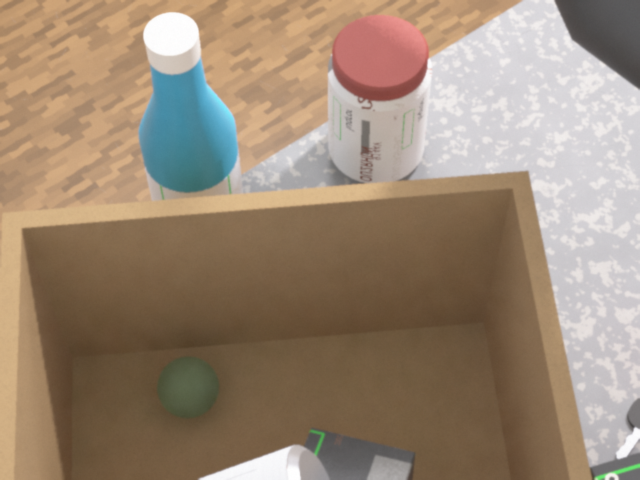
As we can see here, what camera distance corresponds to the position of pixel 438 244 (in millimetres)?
795

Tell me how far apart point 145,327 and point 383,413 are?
0.540 ft

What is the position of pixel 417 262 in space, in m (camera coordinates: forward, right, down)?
(0.812, 0.060, 0.014)

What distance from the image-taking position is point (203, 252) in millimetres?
778

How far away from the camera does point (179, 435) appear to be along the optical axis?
0.85m

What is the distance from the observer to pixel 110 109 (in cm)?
205.5

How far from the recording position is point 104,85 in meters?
2.08

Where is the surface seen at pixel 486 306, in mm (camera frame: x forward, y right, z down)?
(871, 110, 44)

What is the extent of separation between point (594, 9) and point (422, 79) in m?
0.18

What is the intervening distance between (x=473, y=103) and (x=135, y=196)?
1.06 metres

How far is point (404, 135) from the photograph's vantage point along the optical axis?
35.51 inches

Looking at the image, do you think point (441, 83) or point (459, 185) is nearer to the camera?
point (459, 185)

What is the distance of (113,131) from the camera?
6.671 feet

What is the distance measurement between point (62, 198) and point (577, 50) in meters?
1.12

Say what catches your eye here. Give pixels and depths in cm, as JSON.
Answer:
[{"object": "bottle", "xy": [185, 119], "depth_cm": 77.0}, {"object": "jar", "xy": [378, 98], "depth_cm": 86.3}]

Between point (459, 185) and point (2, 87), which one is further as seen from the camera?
point (2, 87)

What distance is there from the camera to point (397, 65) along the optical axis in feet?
2.84

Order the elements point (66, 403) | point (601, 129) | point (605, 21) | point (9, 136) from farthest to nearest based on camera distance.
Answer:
point (9, 136) > point (601, 129) > point (66, 403) > point (605, 21)
